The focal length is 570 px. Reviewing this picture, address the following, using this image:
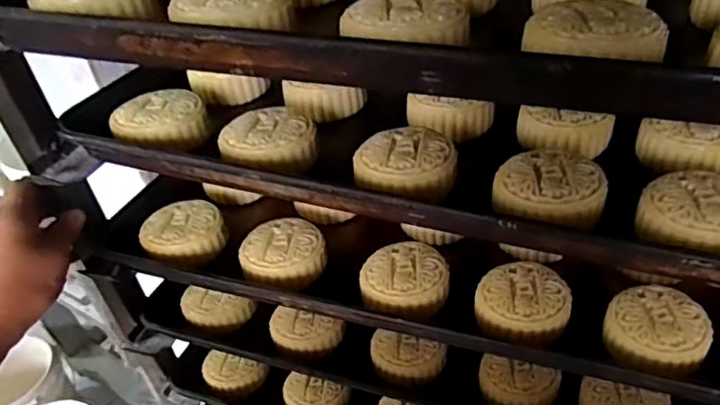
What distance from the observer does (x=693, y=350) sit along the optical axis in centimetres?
34.2

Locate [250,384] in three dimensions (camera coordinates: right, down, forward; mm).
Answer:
(-113, 192, 600)

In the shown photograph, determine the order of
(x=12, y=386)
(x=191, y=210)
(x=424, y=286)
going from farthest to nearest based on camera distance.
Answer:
(x=12, y=386) → (x=191, y=210) → (x=424, y=286)

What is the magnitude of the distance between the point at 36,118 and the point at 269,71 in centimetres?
22.8

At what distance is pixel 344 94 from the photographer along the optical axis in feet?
1.527

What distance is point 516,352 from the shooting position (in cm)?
36.3

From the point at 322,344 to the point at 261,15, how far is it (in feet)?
0.954

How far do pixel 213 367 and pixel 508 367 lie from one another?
0.318m

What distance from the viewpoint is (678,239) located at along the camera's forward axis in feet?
0.955

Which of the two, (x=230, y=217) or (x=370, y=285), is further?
(x=230, y=217)

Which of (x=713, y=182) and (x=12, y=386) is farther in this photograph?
(x=12, y=386)

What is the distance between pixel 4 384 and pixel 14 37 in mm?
1415

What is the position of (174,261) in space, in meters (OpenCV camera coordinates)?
(-0.147, 0.049, 0.476)

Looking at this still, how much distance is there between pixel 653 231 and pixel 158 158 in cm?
31.3

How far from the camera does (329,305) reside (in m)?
0.410

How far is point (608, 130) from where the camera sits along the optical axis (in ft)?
1.296

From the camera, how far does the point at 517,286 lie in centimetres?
39.5

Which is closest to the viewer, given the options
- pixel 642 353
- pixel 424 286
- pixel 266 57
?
pixel 266 57

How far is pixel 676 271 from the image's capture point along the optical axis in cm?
28.9

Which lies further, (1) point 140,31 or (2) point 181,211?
(2) point 181,211

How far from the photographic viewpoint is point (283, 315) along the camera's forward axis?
1.717 feet

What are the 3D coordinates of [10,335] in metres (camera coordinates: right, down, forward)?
(-0.226, 0.088, 0.392)

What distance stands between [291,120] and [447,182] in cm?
12.3
